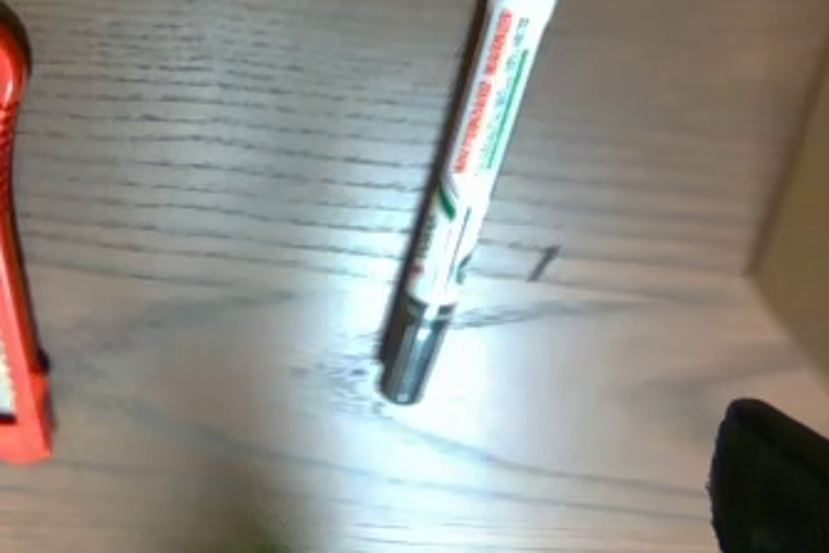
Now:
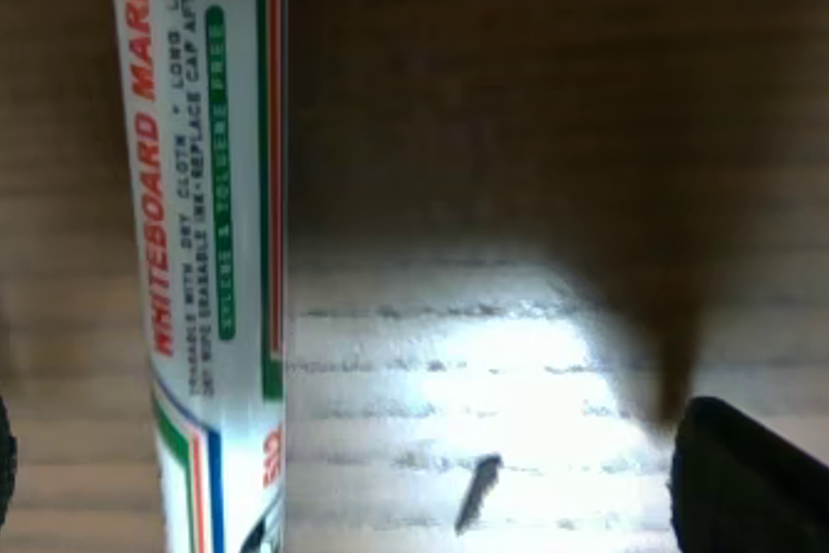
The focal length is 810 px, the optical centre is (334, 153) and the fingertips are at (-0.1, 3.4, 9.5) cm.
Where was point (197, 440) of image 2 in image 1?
[461, 210]
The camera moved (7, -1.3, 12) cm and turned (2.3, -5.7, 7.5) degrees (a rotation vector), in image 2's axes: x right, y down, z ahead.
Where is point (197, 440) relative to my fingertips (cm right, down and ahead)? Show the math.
In image 1: (461, 210)
Lens distortion: small
Without the rotation = (461, 210) rotated by (-2.3, 5.7, -7.5) degrees = (554, 221)
Parallax in x = 554 - 197 = 357 px
Pixels from centre = 554 - 334 = 220 px
Depth = (focal length · move right - pixels from centre · move ahead) / parallax = (810 · 7 - 220 · 12) / 357 = (5670 - 2640) / 357 = 3030 / 357 = 8.5 cm
Right of the camera = (x - centre x) · depth / focal length = (197 - 334) · 8.5 / 810 = -1.4 cm
Down from the camera = (y - centre y) · depth / focal length = (440 - 153) · 8.5 / 810 = 3.0 cm
From the fingertips = (right, down, depth) - fingertips = (-1.4, 3.0, 8.5) - (-0.1, 3.4, 9.5) = (-1.3, -0.4, -1.0) cm
Is that point where the fingertips would close? yes
